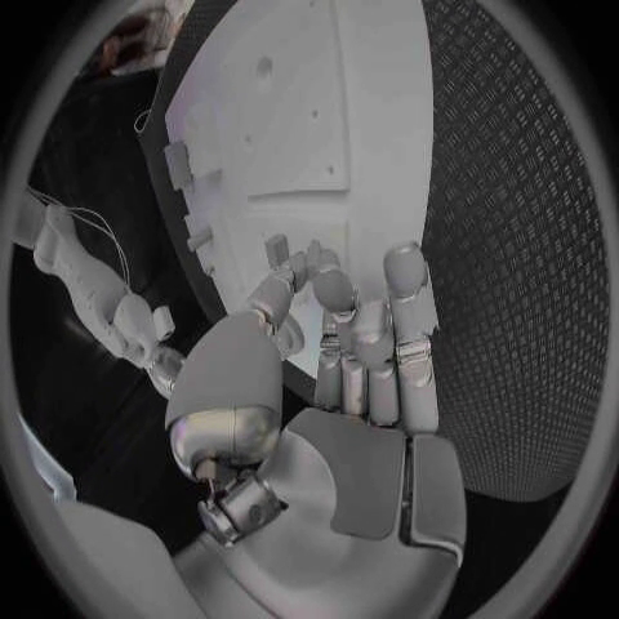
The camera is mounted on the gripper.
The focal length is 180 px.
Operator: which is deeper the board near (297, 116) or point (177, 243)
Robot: point (177, 243)
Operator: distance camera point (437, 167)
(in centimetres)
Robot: about 7.1 cm
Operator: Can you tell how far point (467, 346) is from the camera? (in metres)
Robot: about 0.106 m
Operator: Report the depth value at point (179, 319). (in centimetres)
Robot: about 106.2 cm
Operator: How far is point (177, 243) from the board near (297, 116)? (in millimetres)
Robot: about 554 mm
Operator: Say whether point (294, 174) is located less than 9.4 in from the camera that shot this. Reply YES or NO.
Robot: YES
